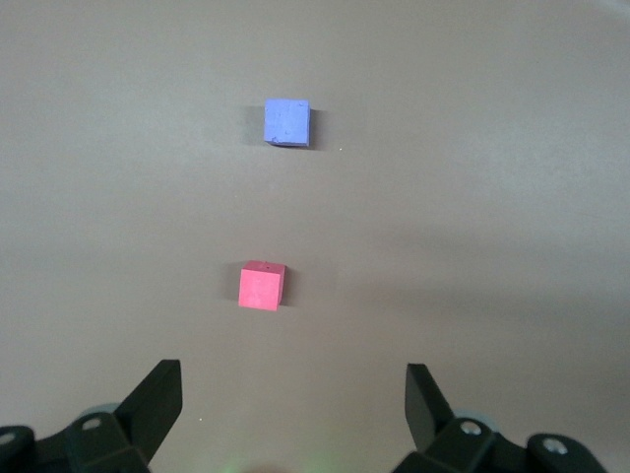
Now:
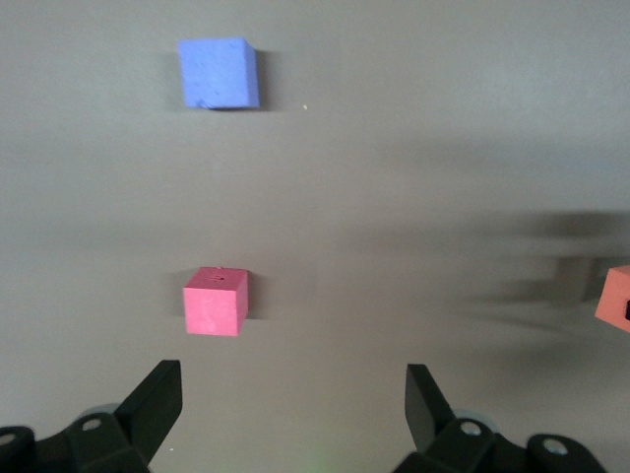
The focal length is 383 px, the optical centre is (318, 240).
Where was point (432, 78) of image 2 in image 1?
[429, 137]
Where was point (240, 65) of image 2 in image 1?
[304, 117]
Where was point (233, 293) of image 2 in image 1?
[278, 276]
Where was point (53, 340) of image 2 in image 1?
[122, 312]
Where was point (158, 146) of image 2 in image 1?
[233, 168]
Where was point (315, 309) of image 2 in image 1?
[333, 301]
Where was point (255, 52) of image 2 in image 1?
[310, 110]
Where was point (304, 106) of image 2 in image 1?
[340, 149]
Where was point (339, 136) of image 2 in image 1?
[362, 171]
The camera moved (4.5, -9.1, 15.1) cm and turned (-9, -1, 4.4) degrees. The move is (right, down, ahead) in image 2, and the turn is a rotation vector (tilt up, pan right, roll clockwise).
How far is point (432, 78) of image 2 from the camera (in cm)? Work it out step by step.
In image 1: (429, 137)
Lens distortion: small
Corrected for the turn = (429, 137) rotated by (9, 1, -4.4) degrees = (432, 59)
Shift in y = 59 - 78 = -19 px
Pixels from centre = 59 - 240 = -181 px
Depth = (focal length * move down - pixels from centre * move ahead) / shift = (383 * (-9.1) - (-181) * 15.1) / (-19) = (-3485.3 - (-2733.1)) / (-19) = -752.2 / (-19) = 39.6 cm
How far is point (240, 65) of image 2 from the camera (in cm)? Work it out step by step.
In image 1: (304, 117)
Lens distortion: small
Corrected for the turn = (304, 117) rotated by (9, 1, -4.4) degrees = (298, 48)
Shift in x = 298 - 240 = 58 px
Pixels from centre = 298 - 318 = -20 px
Depth = (focal length * move right - pixels from centre * move ahead) / shift = (383 * 4.5 - (-20) * 15.1) / 58 = (1723.5 - (-302)) / 58 = 2025.5 / 58 = 34.9 cm
